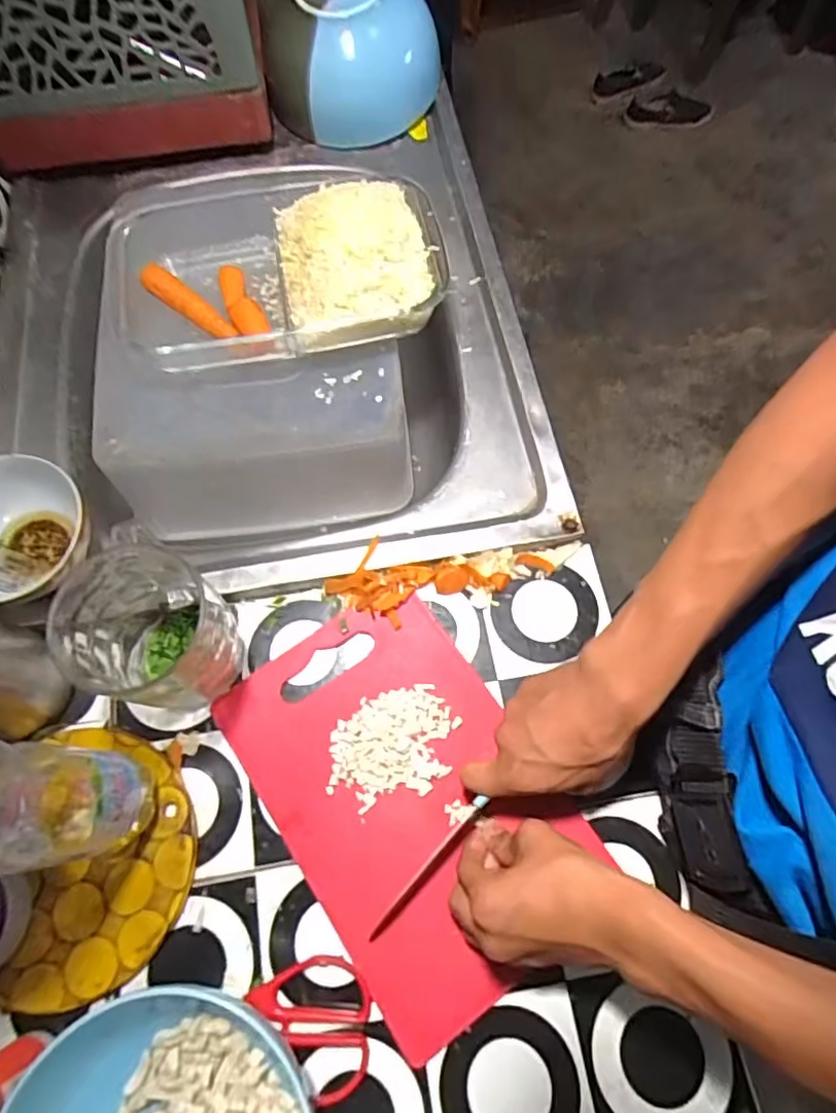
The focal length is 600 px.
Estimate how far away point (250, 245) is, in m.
0.463
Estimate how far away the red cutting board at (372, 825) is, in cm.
42.8
